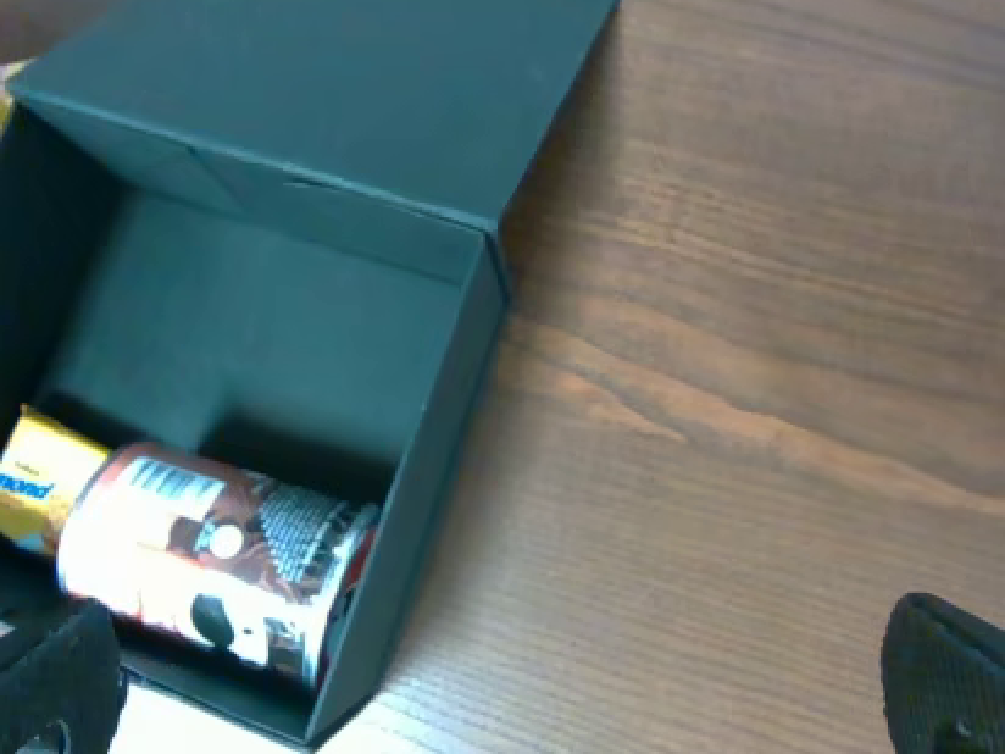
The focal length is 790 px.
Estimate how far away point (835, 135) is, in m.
0.35
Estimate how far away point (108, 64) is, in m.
0.31
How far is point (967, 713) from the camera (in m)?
0.08
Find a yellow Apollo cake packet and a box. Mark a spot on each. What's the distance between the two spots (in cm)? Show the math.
Yellow Apollo cake packet: at (50, 459), depth ≈ 32.5 cm
Box: at (223, 286), depth ≈ 36.3 cm
Offset in the image plane ≈ 9.6 cm
Depth offset = 36.3 − 32.5 = 3.8 cm
Distance = √(offset in the image plane² + depth offset²) = √(9.6² + 3.8²) = 10.3 cm
